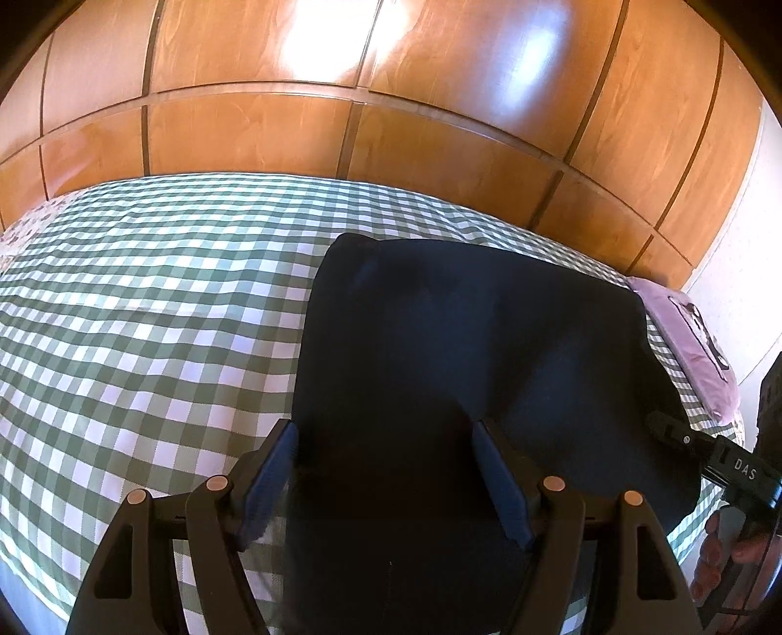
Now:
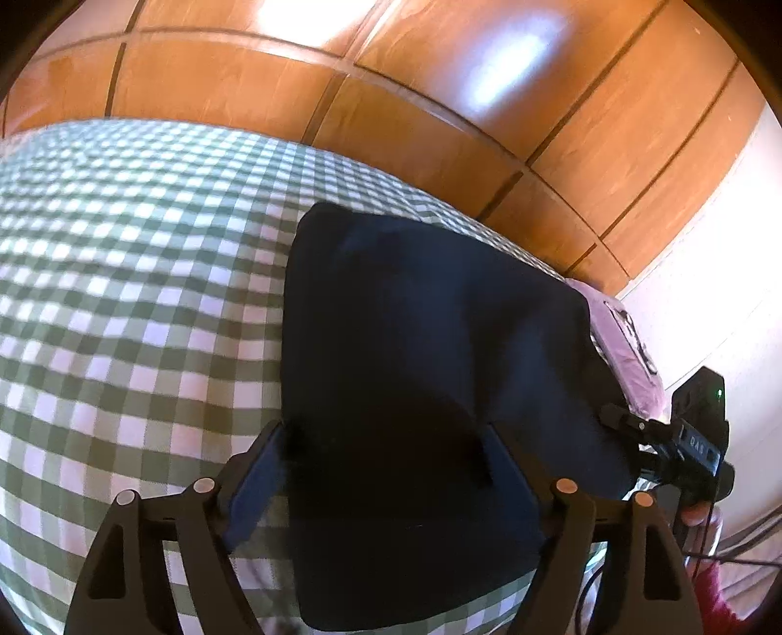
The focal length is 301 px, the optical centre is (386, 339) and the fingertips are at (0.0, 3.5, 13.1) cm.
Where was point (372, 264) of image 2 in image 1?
[393, 291]
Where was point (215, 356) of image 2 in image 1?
[242, 390]
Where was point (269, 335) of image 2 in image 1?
[294, 369]
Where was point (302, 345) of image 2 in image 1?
[317, 371]
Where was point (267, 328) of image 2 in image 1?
[293, 362]
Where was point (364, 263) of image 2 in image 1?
[385, 290]
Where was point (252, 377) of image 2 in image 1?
[275, 408]
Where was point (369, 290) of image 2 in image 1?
[389, 317]
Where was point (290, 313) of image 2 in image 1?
[307, 343]
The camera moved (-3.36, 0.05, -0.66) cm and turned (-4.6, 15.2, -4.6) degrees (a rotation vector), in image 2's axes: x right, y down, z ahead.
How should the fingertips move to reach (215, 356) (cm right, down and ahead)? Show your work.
In image 1: (242, 390)
Lens distortion: large, but it has little effect on this depth
Without the rotation = (242, 390) rotated by (4.6, -15.2, 4.6) degrees = (125, 355)
Shift in x = 125 - 215 = -90 px
Pixels from centre = 125 - 386 = -261 px
Depth = (focal length · move right - pixels from centre · move ahead) / shift = (301 · (-3.36) - (-261) · (-0.66)) / (-90) = (-1011.36 - 172.26) / (-90) = -1183.62 / (-90) = 13.2 cm
Right of the camera ≈ -8.5 cm
Down from the camera ≈ 0.9 cm
Offset = (right, down, depth) - fingertips = (-8.5, 0.9, 13.2) - (0.0, 3.5, 13.1) = (-8.5, -2.6, 0.1) cm
Between the fingers? no
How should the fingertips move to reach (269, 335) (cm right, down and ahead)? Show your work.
In image 1: (294, 369)
Lens distortion: small
Without the rotation = (294, 369) rotated by (4.6, -15.2, 4.6) degrees = (196, 335)
Shift in x = 196 - 269 = -73 px
Pixels from centre = 196 - 386 = -190 px
Depth = (focal length · move right - pixels from centre · move ahead) / shift = (301 · (-3.36) - (-190) · (-0.66)) / (-73) = (-1011.36 - 125.4) / (-73) = -1136.76 / (-73) = 15.6 cm
Right of the camera ≈ -6.4 cm
Down from the camera ≈ -0.2 cm
Offset = (right, down, depth) - fingertips = (-6.4, -0.2, 15.6) - (0.0, 3.5, 13.1) = (-6.4, -3.7, 2.5) cm
Between the fingers? no
